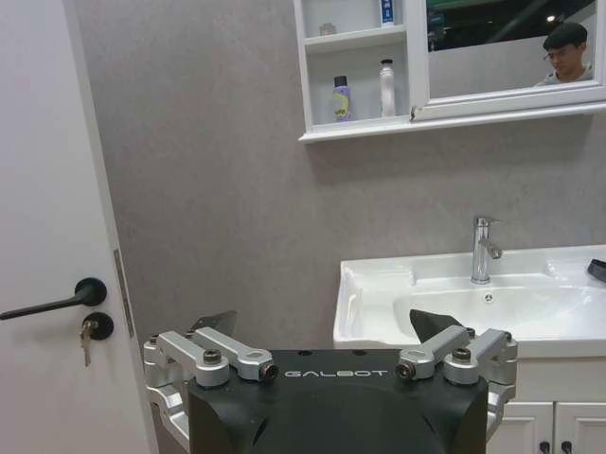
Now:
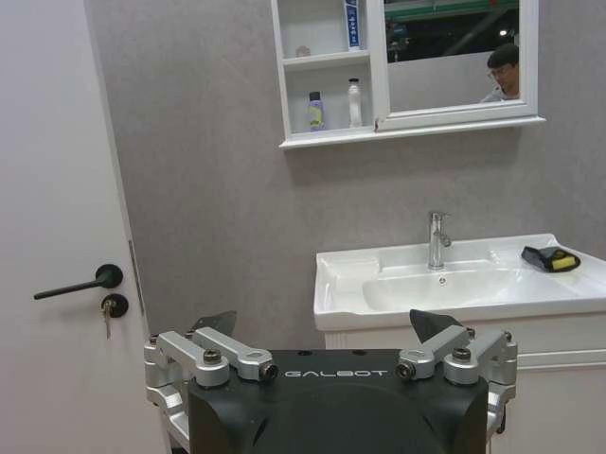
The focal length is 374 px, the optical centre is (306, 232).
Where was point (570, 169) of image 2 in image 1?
out of view
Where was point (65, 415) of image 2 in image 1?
out of view
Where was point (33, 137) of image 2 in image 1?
out of view
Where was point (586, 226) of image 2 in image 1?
out of view
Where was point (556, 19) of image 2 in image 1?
out of view
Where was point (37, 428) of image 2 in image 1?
out of view
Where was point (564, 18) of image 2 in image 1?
out of view
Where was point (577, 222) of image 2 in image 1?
out of view
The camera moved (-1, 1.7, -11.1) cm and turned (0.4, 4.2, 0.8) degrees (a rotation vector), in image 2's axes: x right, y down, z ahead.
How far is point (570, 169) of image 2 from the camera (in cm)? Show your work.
In image 1: out of view, so can't triangulate
Depth by eye: about 12.4 cm
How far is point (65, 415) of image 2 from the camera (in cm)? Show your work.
In image 1: out of view, so can't triangulate
Depth by eye: about 10.5 cm
